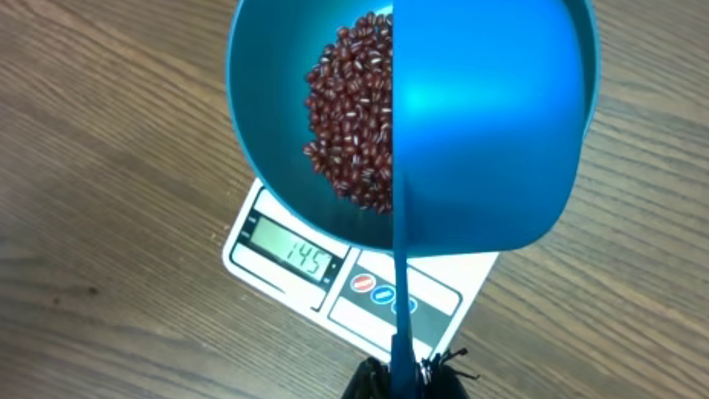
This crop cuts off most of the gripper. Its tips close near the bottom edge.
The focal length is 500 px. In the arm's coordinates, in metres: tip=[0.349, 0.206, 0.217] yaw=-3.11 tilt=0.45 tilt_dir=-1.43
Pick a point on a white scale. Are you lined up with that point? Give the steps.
White scale: pixel (327, 278)
Where the gripper would land: (439, 271)
Error right in the image ≈ -0.069 m
Error up in the image ≈ -0.007 m
Image right, in the arm's axes = (cos(yaw), sin(yaw)) = (cos(-3.11), sin(-3.11)) = (-1.000, -0.032)
Image up, in the arm's axes = (-sin(yaw), cos(yaw)) = (0.032, -1.000)
Move = error right × image right + error up × image up = -0.069 × (-1.000, -0.032) + (-0.007) × (0.032, -1.000) = (0.069, 0.009) m
New position = tip + move = (0.349, 0.206) + (0.069, 0.009) = (0.418, 0.215) m
Length of the move = √(0.069² + 0.009²) = 0.070 m
Lined up (within 0.02 m)? 0.070 ≥ 0.02, so no
